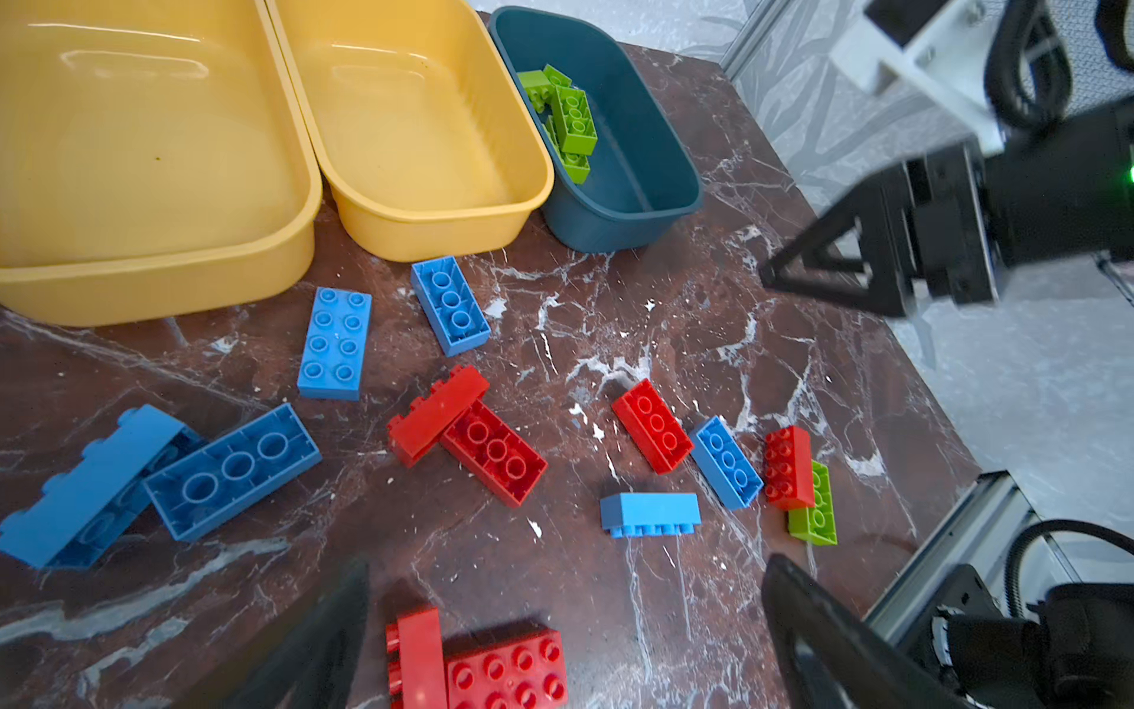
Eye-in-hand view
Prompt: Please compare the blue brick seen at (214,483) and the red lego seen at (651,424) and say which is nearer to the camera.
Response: The blue brick.

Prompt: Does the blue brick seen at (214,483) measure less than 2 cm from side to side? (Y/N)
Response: N.

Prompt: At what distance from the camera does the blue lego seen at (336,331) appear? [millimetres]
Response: Around 248 mm.

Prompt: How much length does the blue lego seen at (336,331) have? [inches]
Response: Around 2.6 in.

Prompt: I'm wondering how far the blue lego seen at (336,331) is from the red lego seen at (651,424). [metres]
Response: Around 0.228 m.

